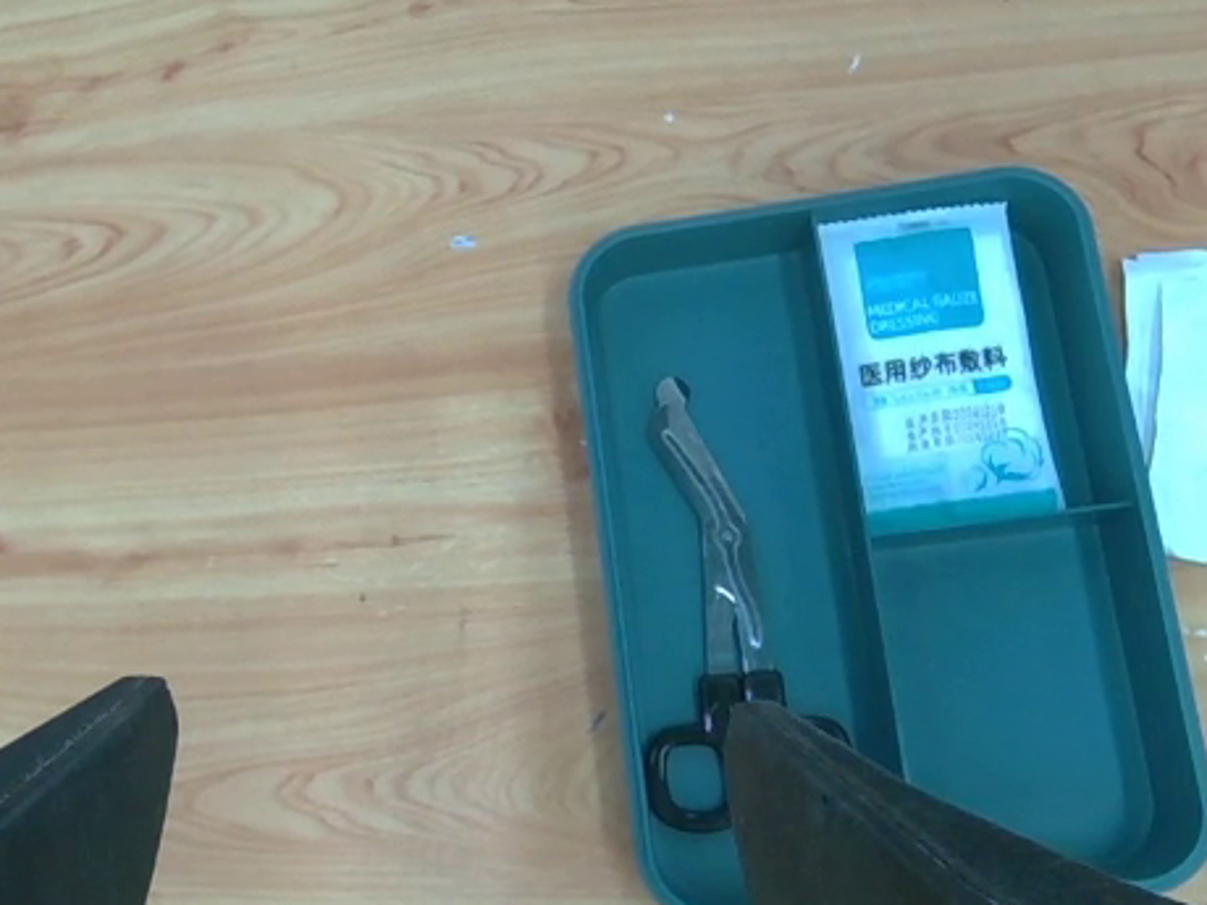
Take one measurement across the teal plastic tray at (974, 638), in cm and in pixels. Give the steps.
Actual size ≈ 15.9 cm
Edges: (607, 596), (1152, 518)
Size in pixels = √((1152 − 607)² + (596 − 518)²) = 551 px
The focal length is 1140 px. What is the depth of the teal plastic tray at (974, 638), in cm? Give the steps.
Depth = focal length × actual size / size in pixels = 1140 × 15.9 / 551 = 32.9 cm
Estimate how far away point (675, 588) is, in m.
0.363
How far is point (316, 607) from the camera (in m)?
0.382
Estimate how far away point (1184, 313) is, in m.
0.345
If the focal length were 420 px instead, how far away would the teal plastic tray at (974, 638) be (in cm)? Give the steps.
Depth = focal length × actual size / size in pixels = 420 × 15.9 / 551 = 12.1 cm
